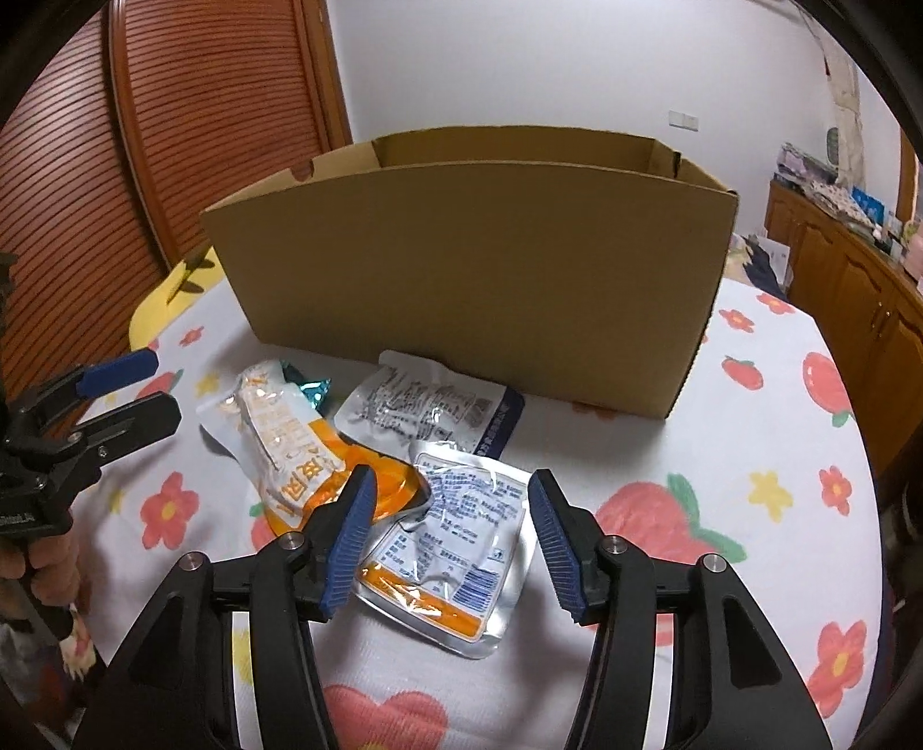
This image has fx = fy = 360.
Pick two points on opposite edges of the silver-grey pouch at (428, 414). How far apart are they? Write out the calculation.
Physical span ~ 8.4 cm
Opposite edges: (354, 388), (506, 441)
Span in pixels = sqrt((506 - 354)**2 + (441 - 388)**2) = 161 px
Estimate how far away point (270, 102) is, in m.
0.712
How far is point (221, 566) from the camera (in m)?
0.068
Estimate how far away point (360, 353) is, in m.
0.223
